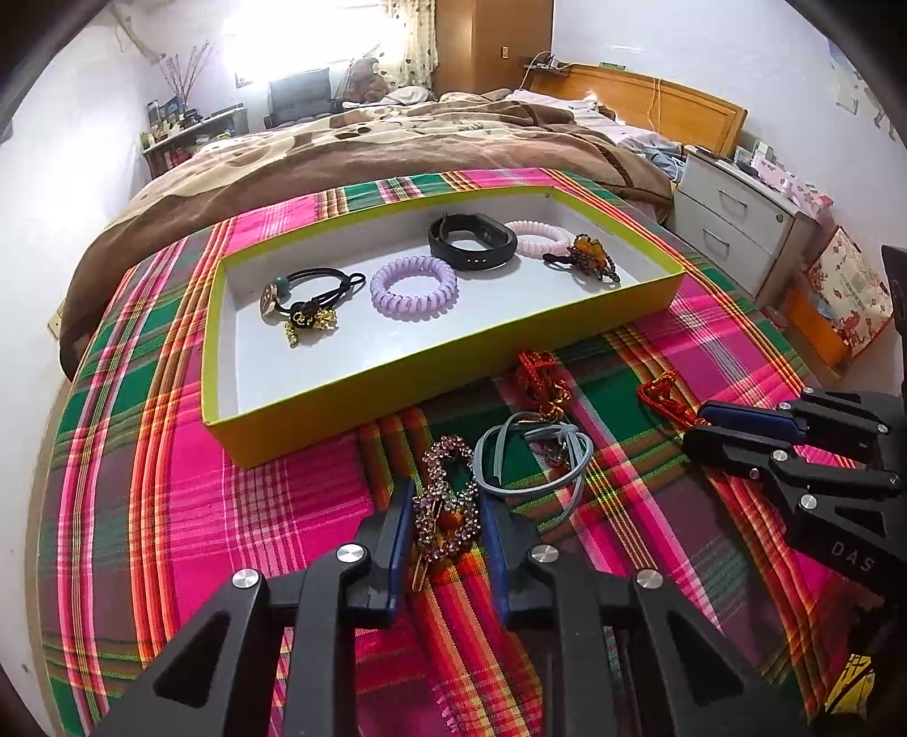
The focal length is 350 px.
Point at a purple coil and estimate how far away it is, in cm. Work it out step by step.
Position in the image: (389, 303)
Endpoints: (370, 290), (456, 281)
Apparent size = sqrt((456 - 370)^2 + (290 - 281)^2) = 86 px
True size ≈ 5.0 cm
Distance = focal length * true size / apparent size = 350 * 5.0 / 86 = 20.3 cm
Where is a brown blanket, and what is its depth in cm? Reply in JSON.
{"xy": [363, 144], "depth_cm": 68.6}
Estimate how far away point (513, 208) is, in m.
0.260
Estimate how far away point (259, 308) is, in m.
0.191
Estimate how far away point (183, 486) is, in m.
0.123
